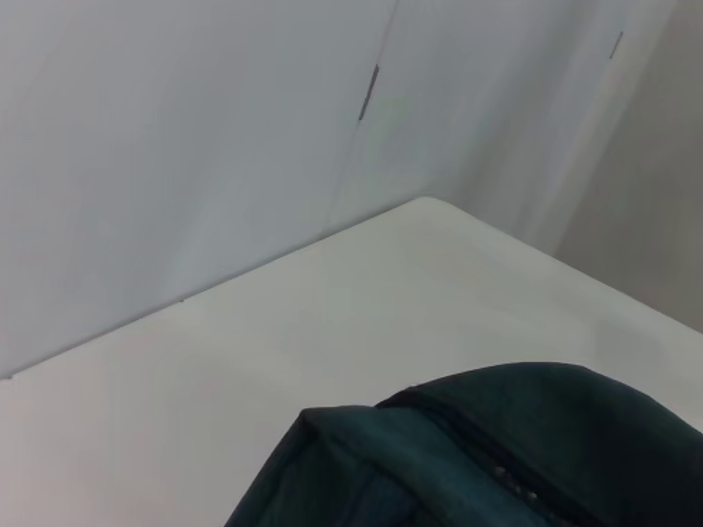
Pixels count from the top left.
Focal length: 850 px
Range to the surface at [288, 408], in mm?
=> about 501 mm
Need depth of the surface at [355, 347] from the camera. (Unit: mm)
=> about 582 mm
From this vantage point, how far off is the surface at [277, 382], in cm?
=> about 51.9 cm
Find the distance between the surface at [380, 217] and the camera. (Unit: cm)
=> about 78.1 cm
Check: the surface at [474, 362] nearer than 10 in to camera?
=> no
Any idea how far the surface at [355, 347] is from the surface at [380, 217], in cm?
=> about 22.5 cm
